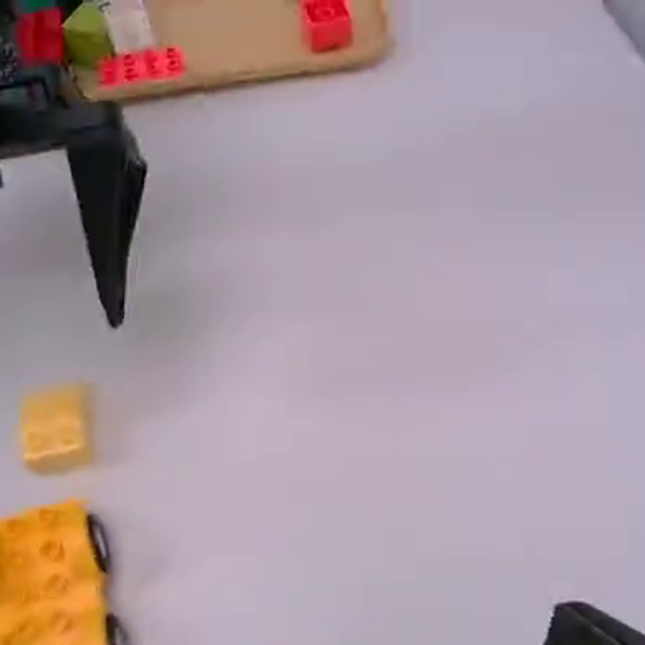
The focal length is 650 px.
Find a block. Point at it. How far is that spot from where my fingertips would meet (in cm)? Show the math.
Where the fingertips would meet: pixel (237, 644), depth ≈ 9.5 cm
Block: pixel (55, 415), depth ≈ 33.1 cm
Forward = object depth - fingertip depth = 33.1 - 9.5 = 23.6 cm
Right of the fingertips ≈ -9.1 cm
Down from the fingertips ≈ -3.0 cm
Total distance = √(forward² + right² + down²) = √(23.6² + (-9.1)² + (-3.0)²) = 25.5 cm
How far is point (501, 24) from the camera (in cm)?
49.5
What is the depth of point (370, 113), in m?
0.45
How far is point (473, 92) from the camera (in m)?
0.46
